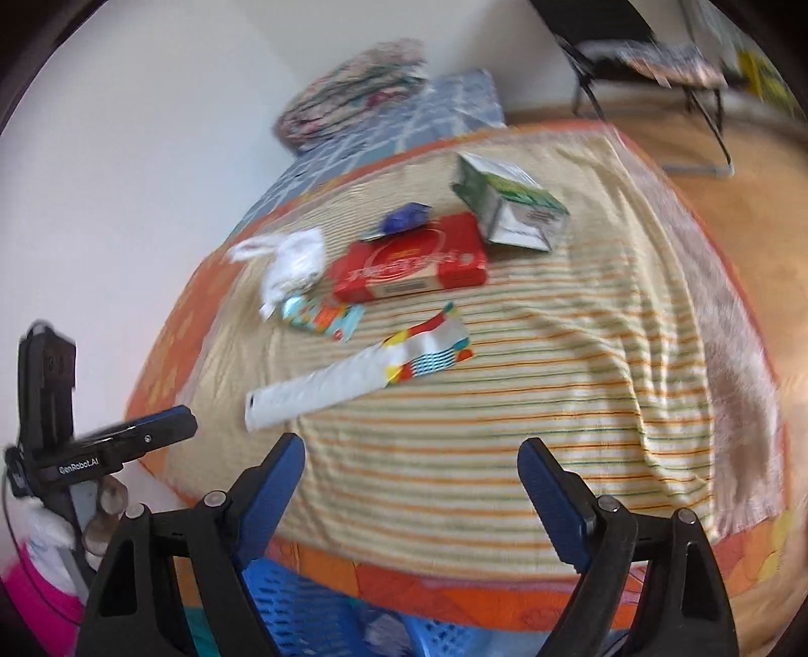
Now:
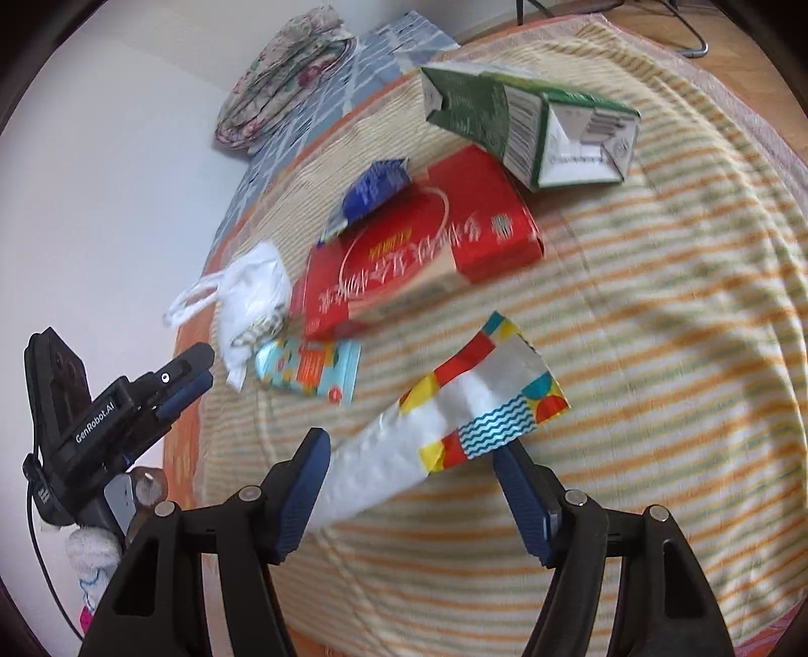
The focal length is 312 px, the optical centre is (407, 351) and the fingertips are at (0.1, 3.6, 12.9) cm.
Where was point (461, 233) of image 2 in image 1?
[445, 258]
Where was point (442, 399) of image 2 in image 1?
[408, 343]
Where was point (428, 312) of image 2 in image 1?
[412, 298]
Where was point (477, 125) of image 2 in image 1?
[474, 200]
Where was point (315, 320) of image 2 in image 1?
[343, 284]
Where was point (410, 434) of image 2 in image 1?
[384, 358]
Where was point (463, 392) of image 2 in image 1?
[421, 341]
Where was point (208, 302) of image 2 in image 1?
[266, 253]
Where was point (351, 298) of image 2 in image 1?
[370, 277]
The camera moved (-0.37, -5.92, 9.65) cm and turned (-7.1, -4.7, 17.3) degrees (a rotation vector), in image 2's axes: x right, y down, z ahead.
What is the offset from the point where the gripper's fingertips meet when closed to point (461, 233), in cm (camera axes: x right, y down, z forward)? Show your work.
Match in image 1: (445, 258)
Lens distortion: small
With the camera's turn undone = (445, 258) rotated by (7.1, 4.7, -17.3) degrees = (436, 202)
Shift in y = 202 − 233 = -31 px
Pixels from centre = 202 − 351 = -149 px
Depth = (focal length × move down − pixels from centre × move ahead) / shift = (312 × (-5.92) − (-149) × 9.65) / (-31) = (-1847.04 − (-1437.85)) / (-31) = -409.19 / (-31) = 13.2 cm
Right of the camera ≈ 2.4 cm
Down from the camera ≈ -5.3 cm
Offset = (right, down, depth) − fingertips = (2.4, -5.3, 13.2) − (0.1, 3.6, 12.9) = (2.3, -8.9, 0.3) cm
Between the fingers? no
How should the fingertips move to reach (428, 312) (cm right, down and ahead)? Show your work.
Match in image 1: (412, 298)
Lens distortion: small
With the camera's turn undone = (412, 298) rotated by (7.1, 4.7, -17.3) degrees = (415, 255)
Shift in y = 255 − 312 = -57 px
Pixels from centre = 255 − 351 = -96 px
Depth = (focal length × move down − pixels from centre × move ahead) / shift = (312 × (-5.92) − (-96) × 9.65) / (-57) = (-1847.04 − (-926.4)) / (-57) = -920.64 / (-57) = 16.2 cm
Right of the camera = (x − centre x) × depth / focal length = (428 − 407) × 16.2 / 312 = 1.1 cm
Down from the camera = (y − centre y) × depth / focal length = (312 − 351) × 16.2 / 312 = -2.0 cm
Offset = (right, down, depth) − fingertips = (1.1, -2.0, 16.2) − (0.1, 3.6, 12.9) = (1.0, -5.6, 3.3) cm
Between the fingers? no
